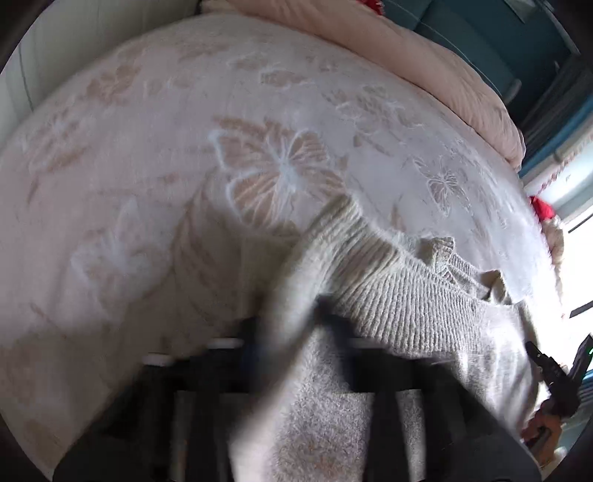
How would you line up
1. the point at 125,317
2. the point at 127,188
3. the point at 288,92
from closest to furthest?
1. the point at 125,317
2. the point at 127,188
3. the point at 288,92

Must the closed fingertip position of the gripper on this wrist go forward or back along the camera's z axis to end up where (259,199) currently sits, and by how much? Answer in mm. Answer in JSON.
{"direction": "forward", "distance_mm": 32}

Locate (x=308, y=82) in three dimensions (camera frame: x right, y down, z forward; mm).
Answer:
(20, -246, 277)

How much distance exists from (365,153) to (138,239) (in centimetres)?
24.2

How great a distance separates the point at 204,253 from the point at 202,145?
0.096m

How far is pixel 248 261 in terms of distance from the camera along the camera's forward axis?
137 mm

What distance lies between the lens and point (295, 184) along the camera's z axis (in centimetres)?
18.1

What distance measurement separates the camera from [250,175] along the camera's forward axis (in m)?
0.168

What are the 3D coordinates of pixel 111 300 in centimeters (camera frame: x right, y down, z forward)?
(-10.8, 3.3, 9.7)

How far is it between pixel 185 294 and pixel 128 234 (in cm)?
5.7

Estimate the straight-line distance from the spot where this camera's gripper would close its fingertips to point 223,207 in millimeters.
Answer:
80

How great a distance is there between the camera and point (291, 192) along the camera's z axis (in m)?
0.176

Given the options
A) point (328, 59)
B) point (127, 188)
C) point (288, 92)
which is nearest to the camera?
point (127, 188)

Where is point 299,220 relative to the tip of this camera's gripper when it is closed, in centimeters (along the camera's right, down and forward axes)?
(0.3, -5.3, 3.7)

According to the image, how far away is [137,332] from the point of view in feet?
0.319

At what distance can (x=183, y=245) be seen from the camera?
0.128 meters

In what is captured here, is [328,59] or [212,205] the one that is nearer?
[212,205]

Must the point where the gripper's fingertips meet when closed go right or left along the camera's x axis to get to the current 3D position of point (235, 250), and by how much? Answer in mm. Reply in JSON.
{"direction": "left", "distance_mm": 38}

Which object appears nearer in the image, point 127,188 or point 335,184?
point 127,188

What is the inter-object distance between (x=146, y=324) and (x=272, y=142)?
0.584 ft

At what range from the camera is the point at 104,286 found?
0.098 m

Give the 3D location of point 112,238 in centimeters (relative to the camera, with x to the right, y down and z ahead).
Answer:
(-11.8, -0.4, 11.0)

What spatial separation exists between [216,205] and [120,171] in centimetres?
8.7

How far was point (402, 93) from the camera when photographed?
44.3cm

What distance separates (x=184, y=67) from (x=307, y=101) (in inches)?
6.99

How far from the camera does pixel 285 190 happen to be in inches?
6.88

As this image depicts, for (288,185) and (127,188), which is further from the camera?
(288,185)
